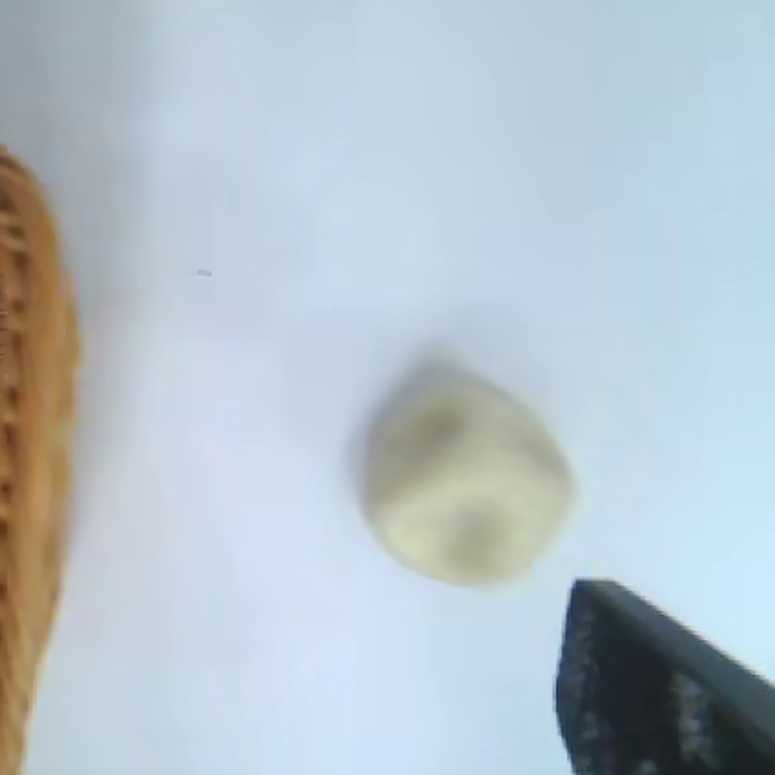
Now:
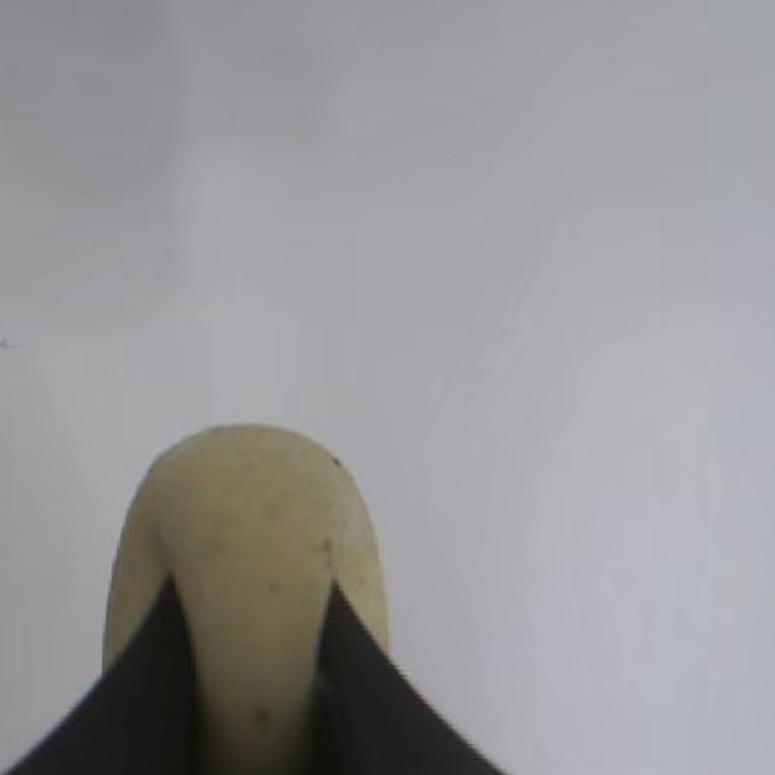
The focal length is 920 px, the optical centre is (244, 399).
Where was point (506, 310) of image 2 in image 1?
[646, 267]
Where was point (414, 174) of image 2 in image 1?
[571, 148]
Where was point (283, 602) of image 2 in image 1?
moved
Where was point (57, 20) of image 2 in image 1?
[289, 16]
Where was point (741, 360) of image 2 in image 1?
out of view
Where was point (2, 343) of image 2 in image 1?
[207, 275]
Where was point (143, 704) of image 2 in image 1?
on the gripper
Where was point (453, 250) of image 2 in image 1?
[601, 213]
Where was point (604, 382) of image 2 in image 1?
[733, 336]
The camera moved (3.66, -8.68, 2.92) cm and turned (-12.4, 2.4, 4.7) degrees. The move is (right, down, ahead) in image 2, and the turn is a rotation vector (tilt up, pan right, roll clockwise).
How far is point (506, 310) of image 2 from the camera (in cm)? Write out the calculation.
Match in image 1: (646, 267)
Lens distortion: small
With the camera's turn undone = (646, 267) rotated by (12.4, -2.4, -4.7) degrees = (603, 25)
Shift in y = 25 - 310 = -285 px
Pixels from centre = 25 - 399 = -374 px
Depth = (focal length * move down - pixels from centre * move ahead) / shift = (920 * (-8.68) - (-374) * 2.92) / (-285) = (-7985.6 - (-1092.08)) / (-285) = -6893.52 / (-285) = 24.2 cm
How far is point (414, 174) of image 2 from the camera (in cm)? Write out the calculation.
Match in image 1: (571, 148)
Lens distortion: small
With the camera's turn undone = (571, 148) rotated by (12.4, -2.4, -4.7) degrees = (524, -105)
Shift in y = -105 - 174 = -279 px
Pixels from centre = -105 - 399 = -504 px
Depth = (focal length * move down - pixels from centre * move ahead) / shift = (920 * (-8.68) - (-504) * 2.92) / (-279) = (-7985.6 - (-1471.68)) / (-279) = -6513.92 / (-279) = 23.3 cm
